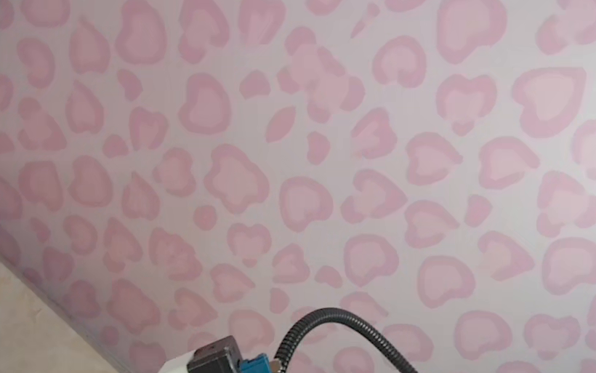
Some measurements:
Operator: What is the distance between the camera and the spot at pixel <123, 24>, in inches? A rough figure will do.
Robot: Its depth is about 24 inches.
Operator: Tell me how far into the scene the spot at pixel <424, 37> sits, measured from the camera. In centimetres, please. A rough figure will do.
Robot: 56 centimetres, roughly.
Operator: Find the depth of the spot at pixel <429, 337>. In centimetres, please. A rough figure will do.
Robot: Depth: 65 centimetres.
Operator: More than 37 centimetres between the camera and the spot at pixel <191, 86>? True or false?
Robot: true
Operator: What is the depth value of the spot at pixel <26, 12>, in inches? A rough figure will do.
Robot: About 25 inches from the camera.
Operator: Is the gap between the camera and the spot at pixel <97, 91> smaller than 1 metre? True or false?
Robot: true
